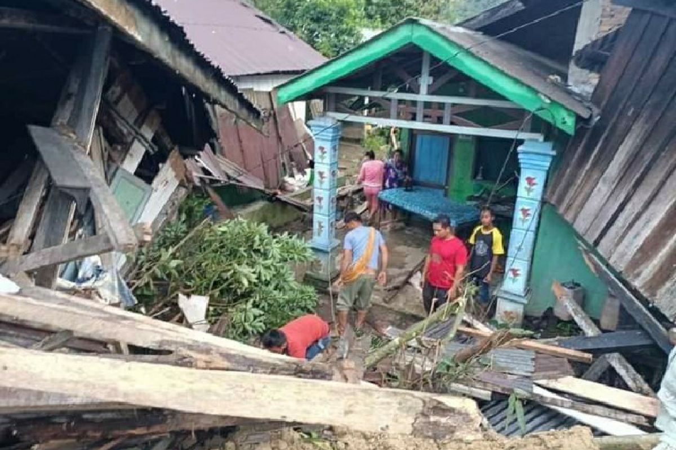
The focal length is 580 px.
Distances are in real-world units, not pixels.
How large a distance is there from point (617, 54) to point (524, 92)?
1.34 m

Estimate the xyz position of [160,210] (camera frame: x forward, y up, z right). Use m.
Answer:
(5.48, 0.14, -1.69)

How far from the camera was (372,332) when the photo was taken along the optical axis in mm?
7449

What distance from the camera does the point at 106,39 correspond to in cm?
358

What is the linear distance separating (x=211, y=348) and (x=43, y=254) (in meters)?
1.34

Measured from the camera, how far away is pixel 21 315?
6.83 ft

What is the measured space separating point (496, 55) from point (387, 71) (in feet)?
5.12

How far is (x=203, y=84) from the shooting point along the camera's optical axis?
394 centimetres

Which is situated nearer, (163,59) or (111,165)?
(163,59)

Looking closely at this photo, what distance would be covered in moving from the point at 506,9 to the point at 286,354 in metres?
6.51

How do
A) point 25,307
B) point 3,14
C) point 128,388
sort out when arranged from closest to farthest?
point 128,388 < point 25,307 < point 3,14

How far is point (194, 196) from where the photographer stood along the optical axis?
7.92 metres

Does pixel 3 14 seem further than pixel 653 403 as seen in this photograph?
No

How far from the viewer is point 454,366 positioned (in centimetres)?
459

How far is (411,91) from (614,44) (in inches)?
106

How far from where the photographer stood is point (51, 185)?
3.60 m

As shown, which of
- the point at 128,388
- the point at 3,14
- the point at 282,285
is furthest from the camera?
the point at 282,285

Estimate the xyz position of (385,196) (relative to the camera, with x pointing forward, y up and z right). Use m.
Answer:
(10.89, 0.54, 0.89)

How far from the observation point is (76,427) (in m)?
2.32

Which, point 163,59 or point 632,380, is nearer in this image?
point 163,59

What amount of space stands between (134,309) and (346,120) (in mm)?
4308

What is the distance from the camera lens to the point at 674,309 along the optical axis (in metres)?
4.05

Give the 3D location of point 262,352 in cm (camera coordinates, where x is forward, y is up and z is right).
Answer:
(236, -52, -31)
